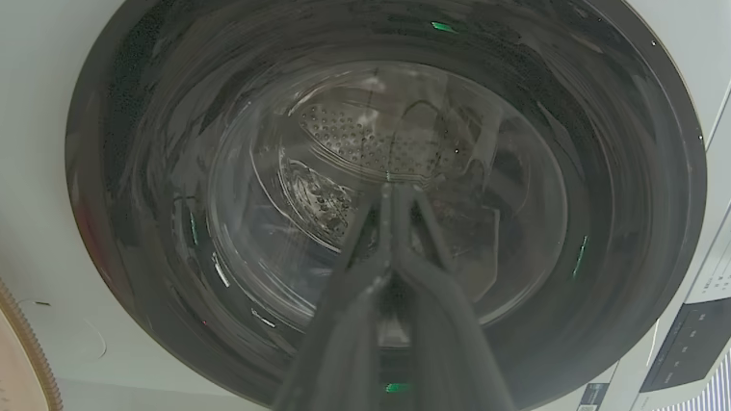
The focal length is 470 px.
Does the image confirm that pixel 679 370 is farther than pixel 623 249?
Yes

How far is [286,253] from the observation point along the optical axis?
50.1 cm

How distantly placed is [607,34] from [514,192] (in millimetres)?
160

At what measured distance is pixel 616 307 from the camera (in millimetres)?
408

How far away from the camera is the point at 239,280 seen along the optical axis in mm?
480

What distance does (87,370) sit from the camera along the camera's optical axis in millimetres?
646

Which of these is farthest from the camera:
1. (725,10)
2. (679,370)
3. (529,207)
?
(679,370)

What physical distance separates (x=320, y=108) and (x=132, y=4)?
15.4 cm

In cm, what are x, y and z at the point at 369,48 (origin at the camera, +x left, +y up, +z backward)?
(-0.3, 11.1, -32.7)

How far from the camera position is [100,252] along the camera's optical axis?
1.424 feet

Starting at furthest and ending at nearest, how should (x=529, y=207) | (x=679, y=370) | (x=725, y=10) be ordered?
(x=679, y=370) → (x=529, y=207) → (x=725, y=10)

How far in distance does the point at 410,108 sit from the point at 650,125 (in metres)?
0.182

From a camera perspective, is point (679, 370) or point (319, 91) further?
point (679, 370)

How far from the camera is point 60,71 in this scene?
391 millimetres

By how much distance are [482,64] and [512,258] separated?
203 mm

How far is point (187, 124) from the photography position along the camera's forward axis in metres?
0.374

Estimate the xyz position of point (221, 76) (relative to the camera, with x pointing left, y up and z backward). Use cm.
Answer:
(10.4, 9.4, -34.6)

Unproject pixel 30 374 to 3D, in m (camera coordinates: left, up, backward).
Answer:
(0.329, -0.166, -0.493)

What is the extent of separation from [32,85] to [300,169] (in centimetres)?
23.2

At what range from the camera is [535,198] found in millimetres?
393

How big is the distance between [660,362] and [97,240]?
60.6 centimetres

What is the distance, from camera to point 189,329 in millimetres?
488
